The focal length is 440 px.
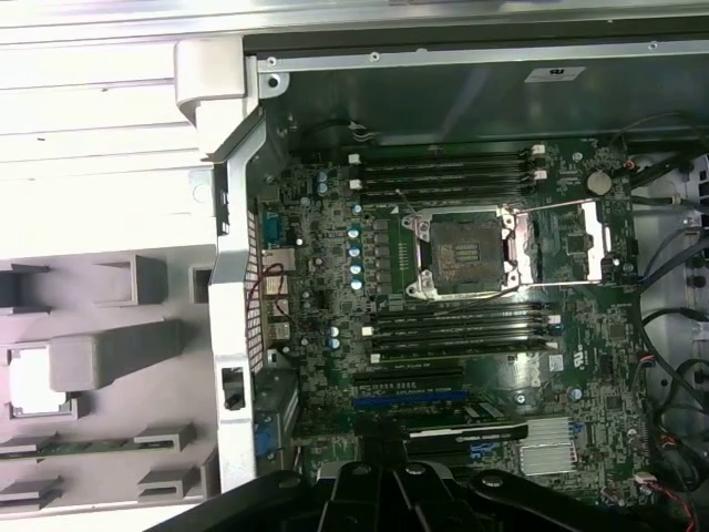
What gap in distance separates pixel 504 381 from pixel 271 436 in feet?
0.670

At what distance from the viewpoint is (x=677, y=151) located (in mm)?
380

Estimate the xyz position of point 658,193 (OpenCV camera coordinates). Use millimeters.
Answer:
(269, -69, 383)

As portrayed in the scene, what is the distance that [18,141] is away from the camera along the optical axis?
37.3 centimetres

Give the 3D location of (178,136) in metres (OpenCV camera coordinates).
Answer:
(-0.151, -0.116, 0.376)

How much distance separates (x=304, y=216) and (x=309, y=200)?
0.014m

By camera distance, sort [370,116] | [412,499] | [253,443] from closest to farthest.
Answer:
[412,499], [253,443], [370,116]

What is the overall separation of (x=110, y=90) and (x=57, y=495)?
34.3 centimetres

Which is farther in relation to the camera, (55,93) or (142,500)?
(55,93)

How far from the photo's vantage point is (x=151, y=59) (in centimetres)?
37.8

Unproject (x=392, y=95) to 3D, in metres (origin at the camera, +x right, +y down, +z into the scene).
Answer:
(0.023, -0.104, 0.259)

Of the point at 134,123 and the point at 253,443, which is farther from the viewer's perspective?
the point at 134,123

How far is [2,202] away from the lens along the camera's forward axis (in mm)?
371

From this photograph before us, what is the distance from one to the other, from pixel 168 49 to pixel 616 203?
0.406 meters

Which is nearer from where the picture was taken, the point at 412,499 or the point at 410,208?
the point at 412,499

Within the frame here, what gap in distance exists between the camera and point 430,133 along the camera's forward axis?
34.6 centimetres

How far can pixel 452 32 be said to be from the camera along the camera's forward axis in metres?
0.213

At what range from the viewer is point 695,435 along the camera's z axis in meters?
0.369

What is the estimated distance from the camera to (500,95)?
0.280 metres

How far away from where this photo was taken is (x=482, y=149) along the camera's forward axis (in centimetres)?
36.5

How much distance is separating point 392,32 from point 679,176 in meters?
0.320

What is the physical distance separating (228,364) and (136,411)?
21.1 cm

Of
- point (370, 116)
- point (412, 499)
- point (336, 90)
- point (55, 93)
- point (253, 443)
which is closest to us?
point (412, 499)
